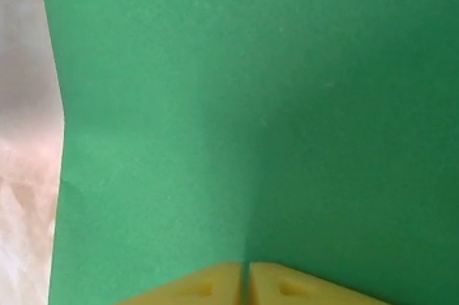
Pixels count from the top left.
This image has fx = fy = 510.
Determine, in the wrist camera frame, whether the TCP must shift up or down to point straight at the green paper sheet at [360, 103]. Up
Horizontal alignment with the green paper sheet requires moving which way, left or right? Right
